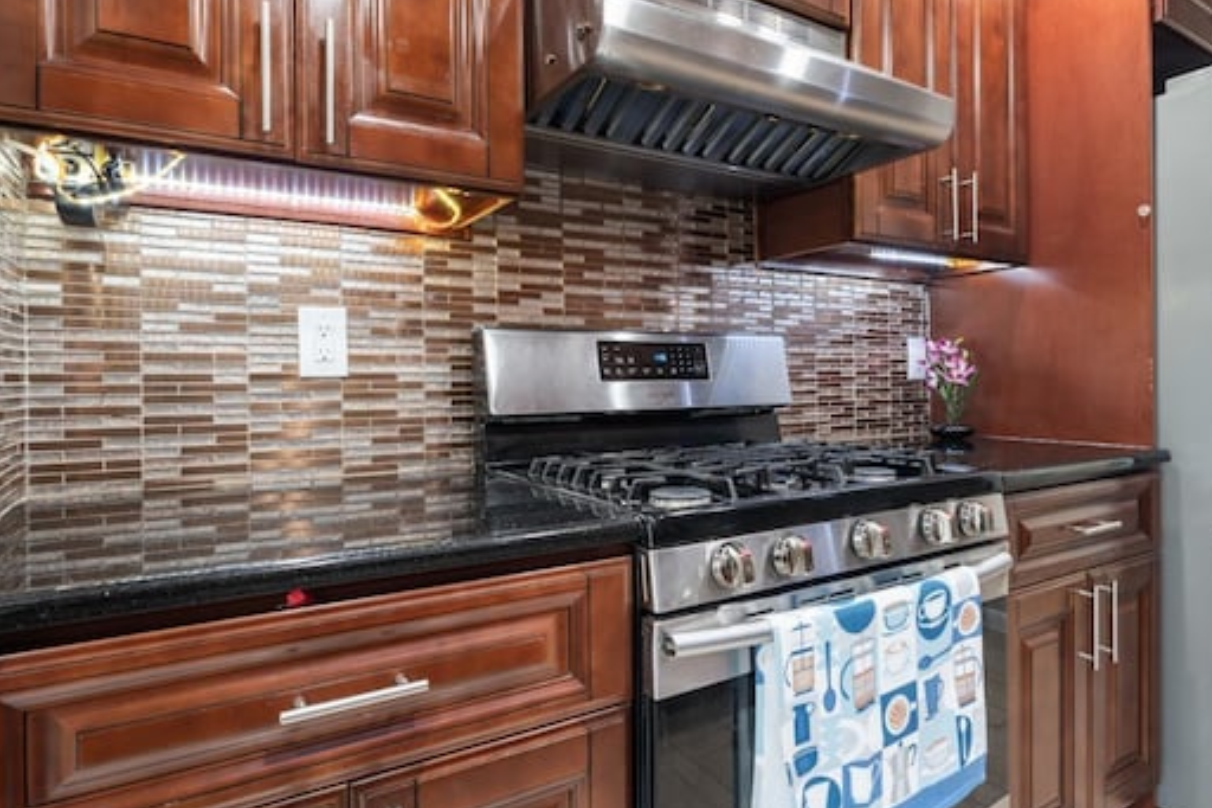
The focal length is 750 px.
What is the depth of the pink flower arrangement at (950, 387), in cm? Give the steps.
Opposite edges: (953, 338), (949, 426)
Actual span ~ 27.0 cm
Apparent span = sqrt((953 - 949)**2 + (426 - 338)**2) = 88 px
Distance from the camera = focal length * actual span / apparent span = 750 * 27.0 / 88 = 230.1 cm
